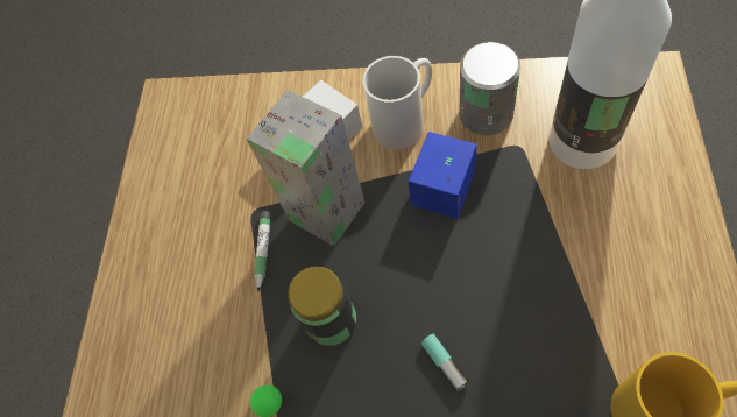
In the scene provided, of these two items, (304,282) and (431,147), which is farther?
(431,147)

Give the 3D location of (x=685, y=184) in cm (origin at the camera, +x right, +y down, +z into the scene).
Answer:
(39.7, -3.0, 77.8)

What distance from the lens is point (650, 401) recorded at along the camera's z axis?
0.667 meters

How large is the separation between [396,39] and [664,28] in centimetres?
129.3

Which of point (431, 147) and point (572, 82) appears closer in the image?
point (572, 82)

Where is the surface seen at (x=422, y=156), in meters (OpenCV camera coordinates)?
(0.066, -0.064, 0.765)

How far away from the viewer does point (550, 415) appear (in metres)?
0.677

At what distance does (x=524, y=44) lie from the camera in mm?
1765

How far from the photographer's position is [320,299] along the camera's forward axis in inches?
25.66

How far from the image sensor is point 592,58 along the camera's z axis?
0.632m

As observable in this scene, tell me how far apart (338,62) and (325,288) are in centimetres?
126.8

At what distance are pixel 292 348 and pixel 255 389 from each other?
0.065m

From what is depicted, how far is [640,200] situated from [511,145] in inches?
6.93

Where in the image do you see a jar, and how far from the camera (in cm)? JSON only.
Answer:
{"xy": [321, 305], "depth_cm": 64.9}

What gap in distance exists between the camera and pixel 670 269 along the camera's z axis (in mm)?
732

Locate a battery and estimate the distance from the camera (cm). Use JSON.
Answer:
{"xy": [444, 362], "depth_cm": 69.7}

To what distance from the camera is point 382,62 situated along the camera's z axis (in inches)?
31.09

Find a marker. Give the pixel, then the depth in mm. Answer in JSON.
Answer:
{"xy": [262, 247], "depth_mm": 793}

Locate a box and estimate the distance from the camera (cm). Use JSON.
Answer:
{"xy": [309, 165], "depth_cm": 63.3}

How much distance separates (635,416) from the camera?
597 mm
